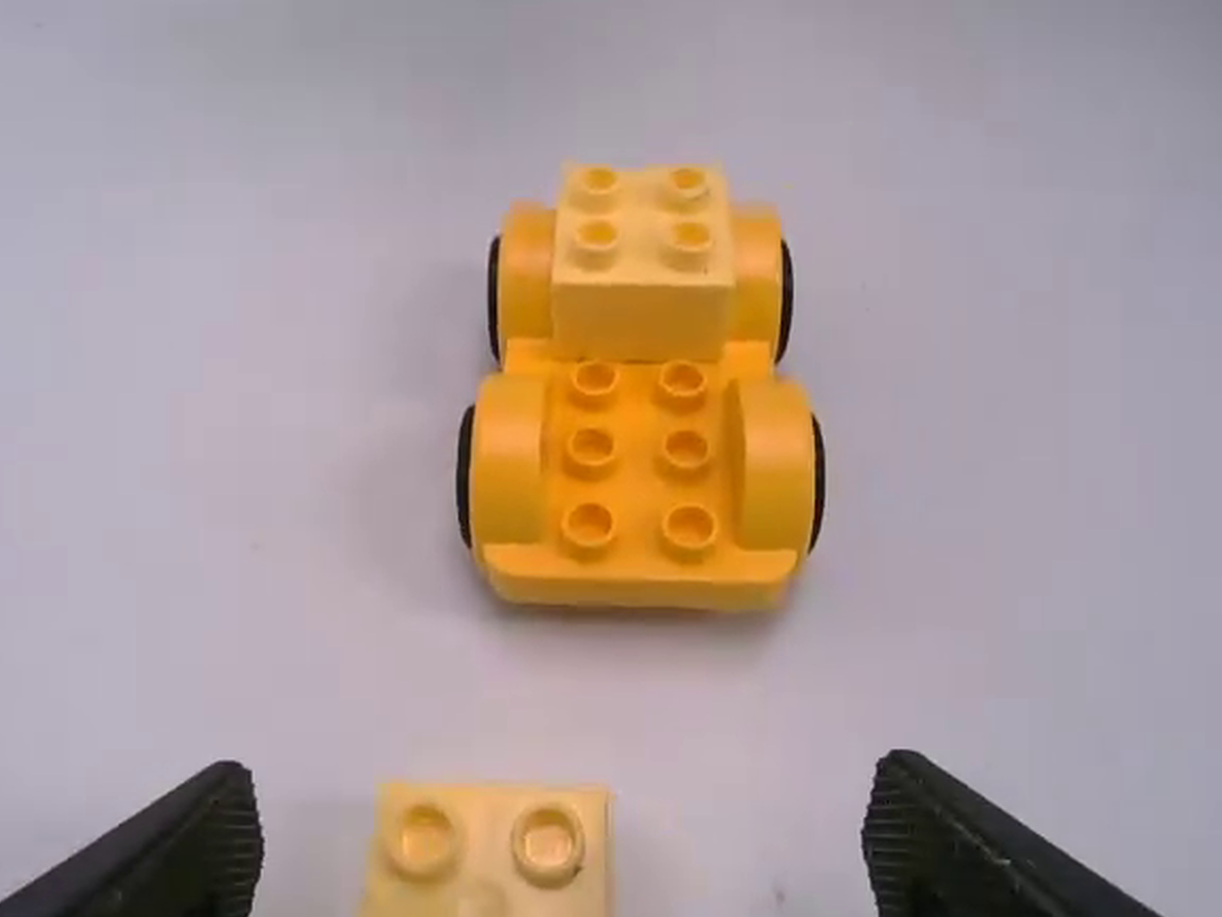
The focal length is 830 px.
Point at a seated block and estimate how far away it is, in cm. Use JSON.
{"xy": [643, 304], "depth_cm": 14.6}
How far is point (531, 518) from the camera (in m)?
0.13
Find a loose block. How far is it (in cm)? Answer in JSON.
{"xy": [482, 909], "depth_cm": 10.1}
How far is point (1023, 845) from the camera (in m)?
0.07
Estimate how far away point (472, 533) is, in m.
0.14
